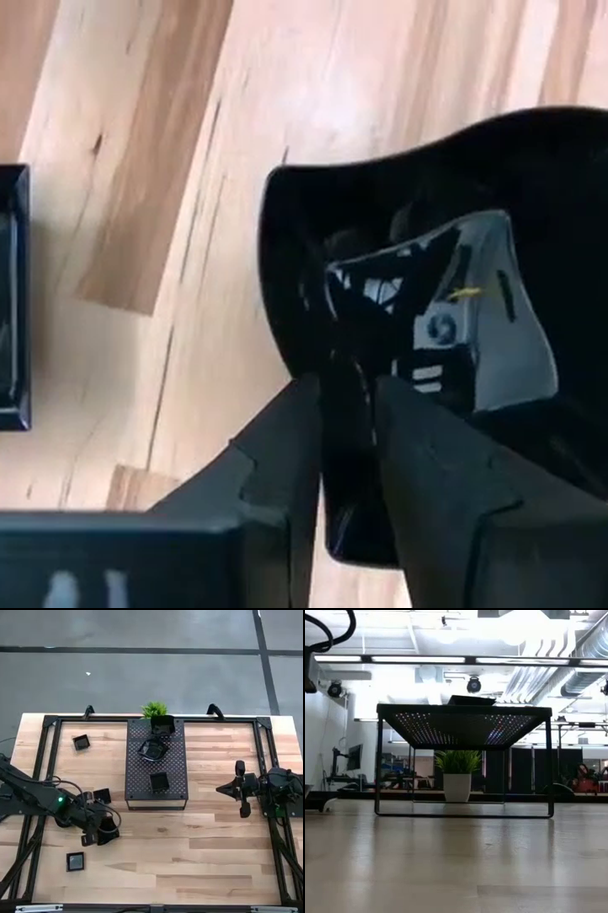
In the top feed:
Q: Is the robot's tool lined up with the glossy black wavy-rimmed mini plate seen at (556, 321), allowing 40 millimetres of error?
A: No.
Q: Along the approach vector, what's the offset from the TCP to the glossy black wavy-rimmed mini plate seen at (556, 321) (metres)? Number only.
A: 0.025
